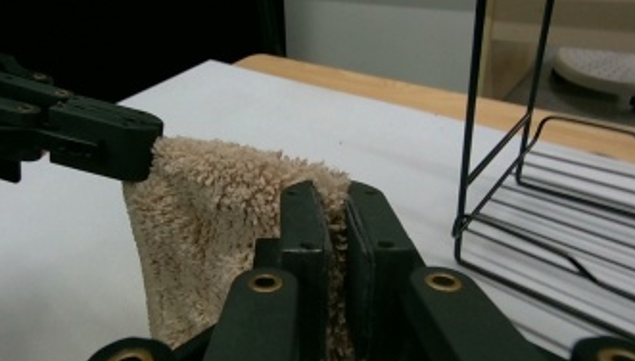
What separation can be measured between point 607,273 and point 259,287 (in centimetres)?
27.8

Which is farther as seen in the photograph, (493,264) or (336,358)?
(493,264)

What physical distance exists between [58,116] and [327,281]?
0.132 meters

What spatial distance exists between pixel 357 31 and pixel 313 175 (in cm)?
171.0

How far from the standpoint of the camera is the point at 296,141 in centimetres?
44.4

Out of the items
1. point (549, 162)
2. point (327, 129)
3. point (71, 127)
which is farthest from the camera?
point (327, 129)

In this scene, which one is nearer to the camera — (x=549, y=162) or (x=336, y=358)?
(x=336, y=358)

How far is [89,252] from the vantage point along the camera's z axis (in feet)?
1.096

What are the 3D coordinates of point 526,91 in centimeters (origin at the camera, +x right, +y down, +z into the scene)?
(86.5, -37.0, 178.9)

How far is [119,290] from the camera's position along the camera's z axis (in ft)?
0.974

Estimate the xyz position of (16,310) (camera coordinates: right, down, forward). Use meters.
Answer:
(-0.222, 0.096, 0.290)

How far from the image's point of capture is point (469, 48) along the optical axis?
4.778 feet

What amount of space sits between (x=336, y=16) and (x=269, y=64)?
1.161m

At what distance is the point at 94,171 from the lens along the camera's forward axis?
0.161 metres

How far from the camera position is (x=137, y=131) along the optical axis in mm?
156

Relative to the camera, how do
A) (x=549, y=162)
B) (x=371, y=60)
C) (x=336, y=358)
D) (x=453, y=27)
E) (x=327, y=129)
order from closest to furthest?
1. (x=336, y=358)
2. (x=549, y=162)
3. (x=327, y=129)
4. (x=453, y=27)
5. (x=371, y=60)

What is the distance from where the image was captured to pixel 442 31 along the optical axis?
148.6 cm

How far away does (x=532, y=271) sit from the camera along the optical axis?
10.87 inches

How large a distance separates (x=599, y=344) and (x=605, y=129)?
0.456 m

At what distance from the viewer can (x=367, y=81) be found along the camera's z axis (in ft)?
1.944

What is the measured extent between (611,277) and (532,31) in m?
1.310

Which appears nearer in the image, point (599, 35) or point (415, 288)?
point (415, 288)

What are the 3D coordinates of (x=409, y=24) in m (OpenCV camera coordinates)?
(0.334, -0.571, 1.553)
